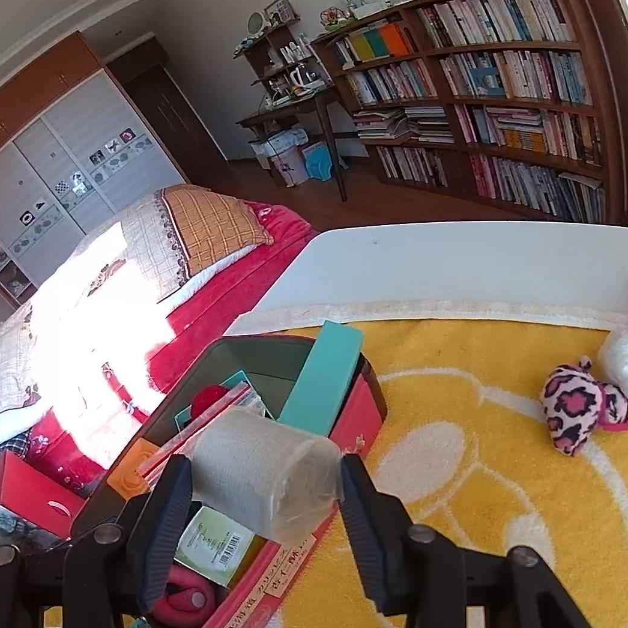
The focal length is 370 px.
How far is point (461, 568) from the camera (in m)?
0.060
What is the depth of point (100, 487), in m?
0.292
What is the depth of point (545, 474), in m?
0.178
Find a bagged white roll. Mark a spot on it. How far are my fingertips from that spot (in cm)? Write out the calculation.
Where the fingertips would meet: at (265, 470), depth ≈ 12.9 cm
Bagged white roll: at (271, 474), depth ≈ 10.0 cm
Ahead = object depth - fingertip depth = 10.0 - 12.9 = -2.9 cm
Right of the fingertips ≈ 0.1 cm
Down from the fingertips ≈ -0.7 cm
Straight-line distance = √(ahead² + right² + down²) = √((-2.9)² + 0.1² + (-0.7)²) = 3.0 cm
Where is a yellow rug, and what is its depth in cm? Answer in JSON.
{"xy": [515, 483], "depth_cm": 18.8}
